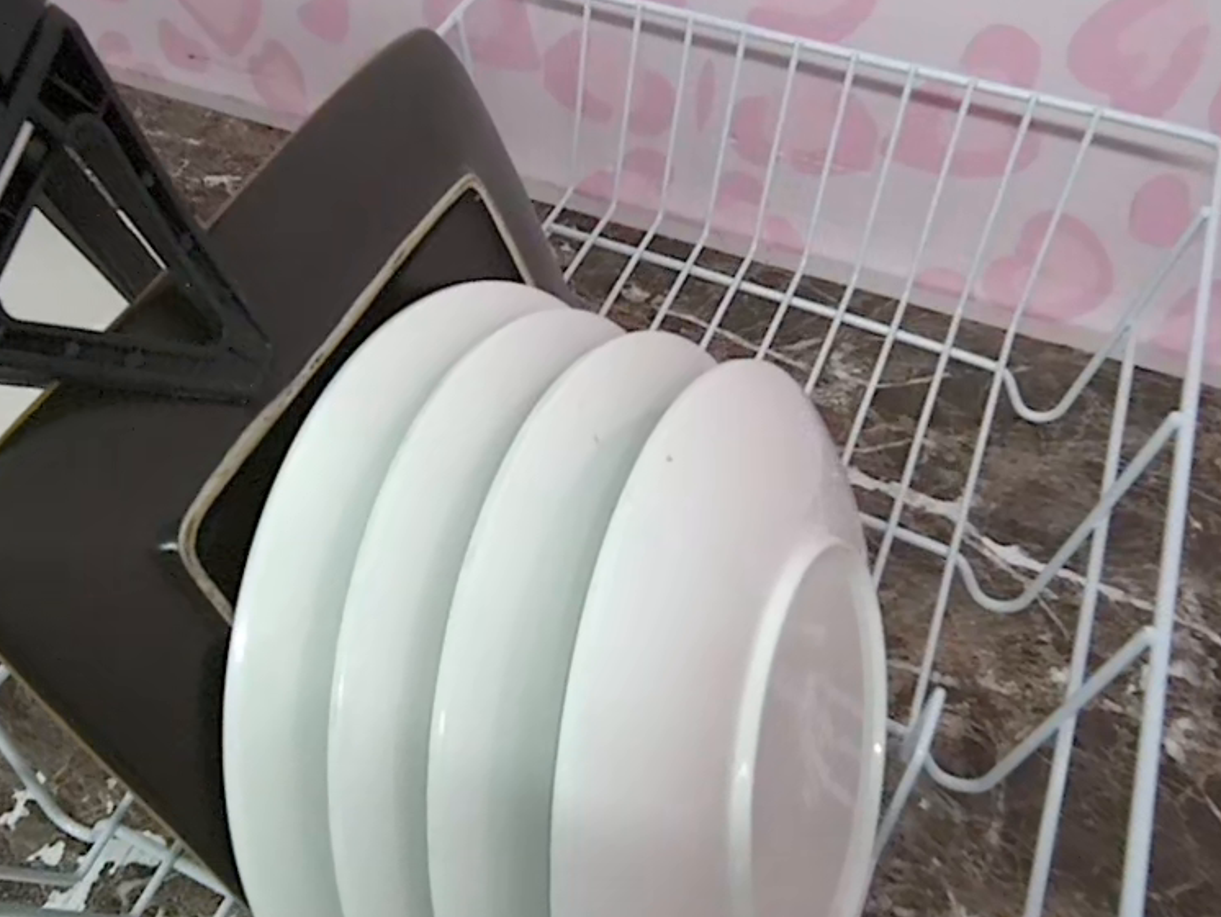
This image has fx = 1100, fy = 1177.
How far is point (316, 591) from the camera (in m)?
0.230
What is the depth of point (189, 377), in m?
0.234
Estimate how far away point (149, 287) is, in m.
0.240
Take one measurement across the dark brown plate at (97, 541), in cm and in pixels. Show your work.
True size ≈ 19.5 cm
Edge pixels: (75, 735), (445, 46)
Size in the image = √((445 - 75)² + (735 - 46)²) = 782 px
